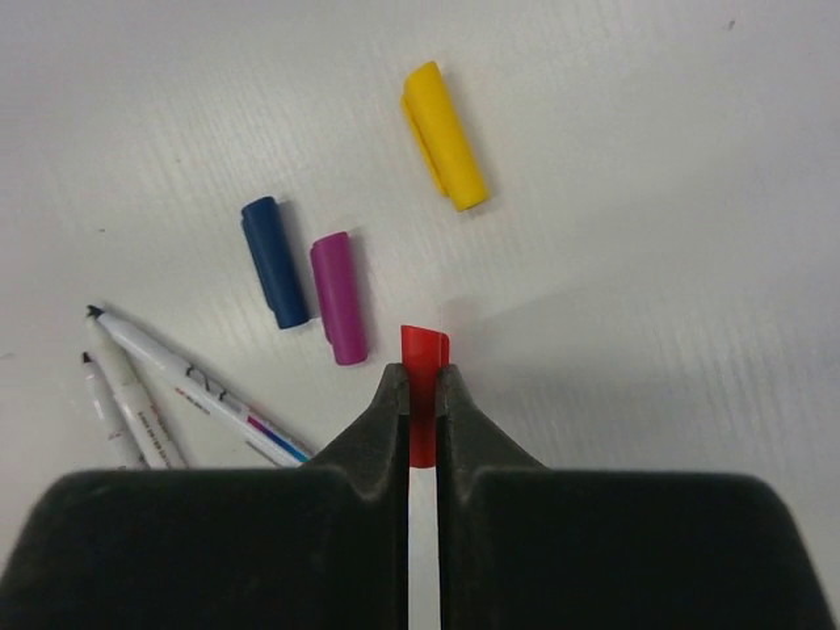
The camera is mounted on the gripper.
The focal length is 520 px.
Prompt: the move from the blue cap @ [260, 215] to the yellow cap @ [427, 104] in camera left/right, up/down, forward/back?
Options: 5.2 centimetres to the right, 2.9 centimetres up and 1.5 centimetres back | 5.2 centimetres to the left, 2.9 centimetres up and 1.5 centimetres back | 5.2 centimetres to the left, 2.9 centimetres down and 1.5 centimetres back | 5.2 centimetres to the right, 2.9 centimetres down and 1.5 centimetres back
Response: 5.2 centimetres to the right, 2.9 centimetres up and 1.5 centimetres back

Prompt: Left or right: which way does the red cap @ [424, 347] travel to reach the blue cap @ [260, 215] in this shot?
Options: left | right
Response: left

Prompt: Tell me whether the purple cap @ [331, 255] needs to go down or up in the image to reach the yellow cap @ [427, 104].
Options: up | down
Response: up

Prompt: In image coordinates, must the red cap @ [424, 347] move up or down to reach the blue cap @ [260, 215]?
Options: down | up
Response: up

Prompt: Would a finger opening of 3 centimetres be wide enough for the yellow cap @ [427, 104]?
Options: Yes | No
Response: Yes

